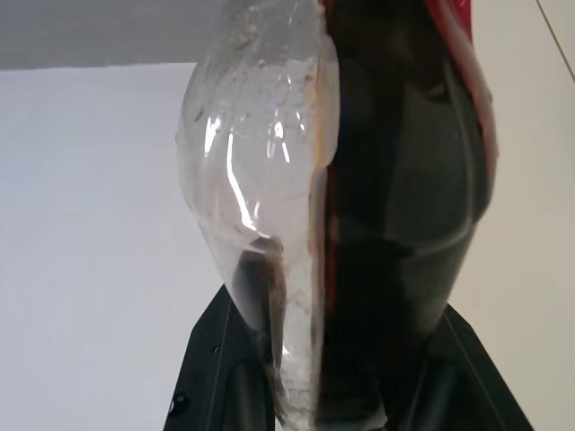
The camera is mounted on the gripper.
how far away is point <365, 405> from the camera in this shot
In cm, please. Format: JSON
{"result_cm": 6.6}

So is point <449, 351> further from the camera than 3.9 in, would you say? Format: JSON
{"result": false}

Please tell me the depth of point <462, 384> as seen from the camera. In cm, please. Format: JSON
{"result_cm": 6.3}

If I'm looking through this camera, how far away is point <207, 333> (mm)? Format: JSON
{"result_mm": 68}

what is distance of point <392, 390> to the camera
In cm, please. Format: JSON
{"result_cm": 6.7}

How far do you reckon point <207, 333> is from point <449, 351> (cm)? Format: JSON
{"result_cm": 4.6}

